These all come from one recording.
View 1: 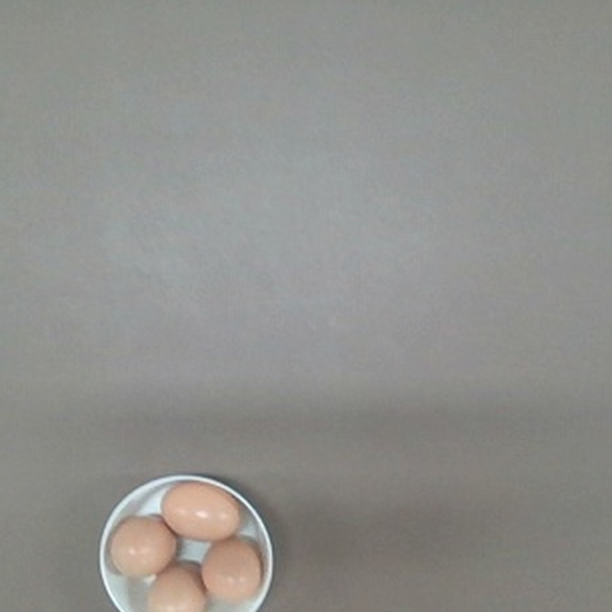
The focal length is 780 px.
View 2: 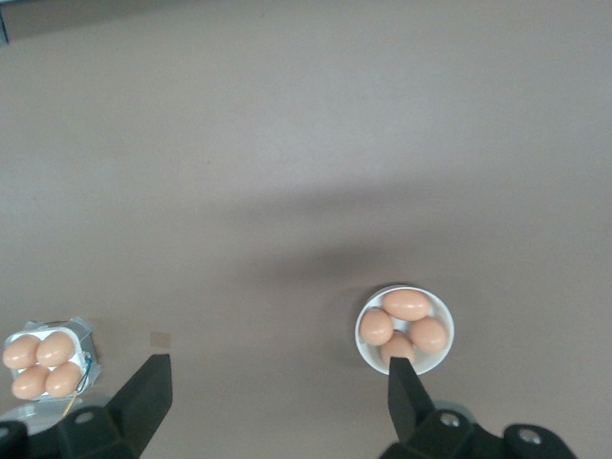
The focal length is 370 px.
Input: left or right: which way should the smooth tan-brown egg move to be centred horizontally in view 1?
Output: Right.
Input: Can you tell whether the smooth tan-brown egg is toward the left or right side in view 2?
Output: Right.
